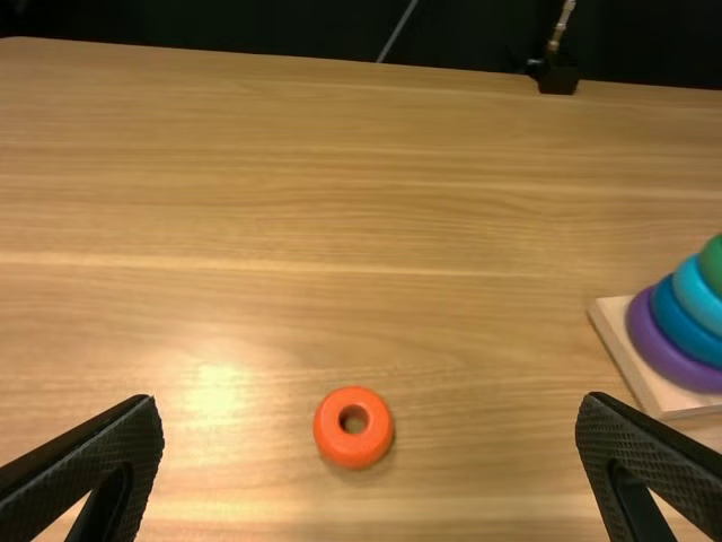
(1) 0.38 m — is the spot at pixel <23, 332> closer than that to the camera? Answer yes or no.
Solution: yes
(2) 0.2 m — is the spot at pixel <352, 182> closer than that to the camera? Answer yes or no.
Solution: no
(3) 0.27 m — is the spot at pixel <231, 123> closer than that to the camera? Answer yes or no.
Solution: no
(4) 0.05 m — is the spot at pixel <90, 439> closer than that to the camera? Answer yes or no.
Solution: no
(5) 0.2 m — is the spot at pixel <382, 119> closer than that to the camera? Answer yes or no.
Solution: no
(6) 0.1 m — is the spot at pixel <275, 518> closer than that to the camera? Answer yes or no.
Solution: no
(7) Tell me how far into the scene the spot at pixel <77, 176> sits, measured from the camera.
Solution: The depth is 0.374 m.
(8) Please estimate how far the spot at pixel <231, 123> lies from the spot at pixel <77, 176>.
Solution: The distance is about 0.149 m.
